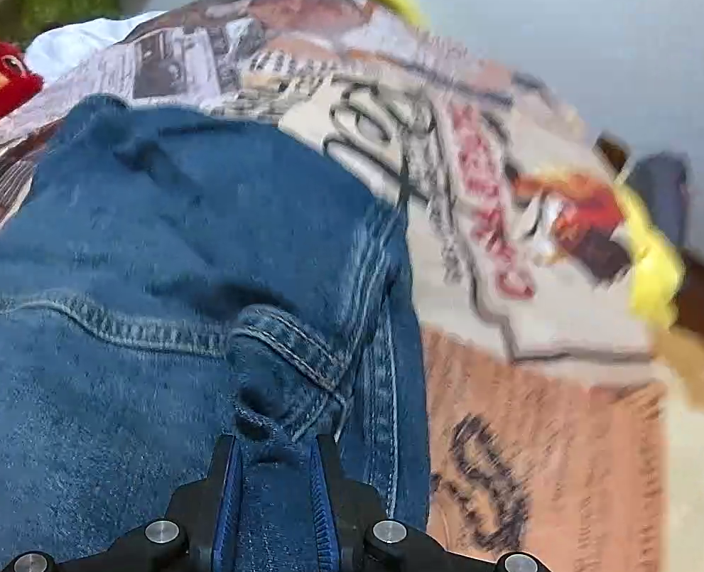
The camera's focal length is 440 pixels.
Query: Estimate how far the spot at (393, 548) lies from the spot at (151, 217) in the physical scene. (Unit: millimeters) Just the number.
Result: 169
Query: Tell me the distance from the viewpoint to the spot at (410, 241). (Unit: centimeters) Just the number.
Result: 28.4
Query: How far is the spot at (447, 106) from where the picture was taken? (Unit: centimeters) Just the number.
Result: 40.2
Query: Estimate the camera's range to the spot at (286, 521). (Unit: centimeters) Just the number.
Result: 10.3
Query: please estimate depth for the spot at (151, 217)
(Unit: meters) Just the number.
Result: 0.180
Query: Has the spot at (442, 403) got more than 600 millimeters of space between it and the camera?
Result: No.
